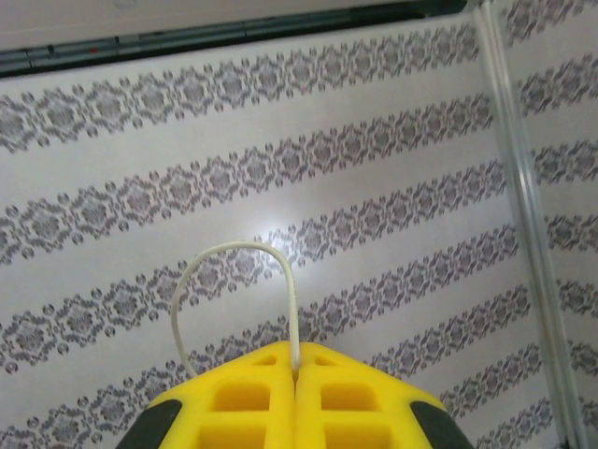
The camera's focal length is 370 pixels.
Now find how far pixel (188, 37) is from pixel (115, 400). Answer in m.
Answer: From pixel (115, 400) to pixel (188, 37) it is 1.912 m.
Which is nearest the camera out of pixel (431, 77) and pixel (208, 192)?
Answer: Of pixel (431, 77) and pixel (208, 192), the shallower in depth is pixel (208, 192).
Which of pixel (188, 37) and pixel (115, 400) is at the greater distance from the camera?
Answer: Ranking pixel (188, 37) and pixel (115, 400) by depth, the farther comes out as pixel (188, 37).
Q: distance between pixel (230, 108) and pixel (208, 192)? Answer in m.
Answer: Between pixel (230, 108) and pixel (208, 192), the distance is 0.133 m.
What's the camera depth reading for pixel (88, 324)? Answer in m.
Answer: Relative to the camera, pixel (88, 324) sits at a depth of 0.497 m.
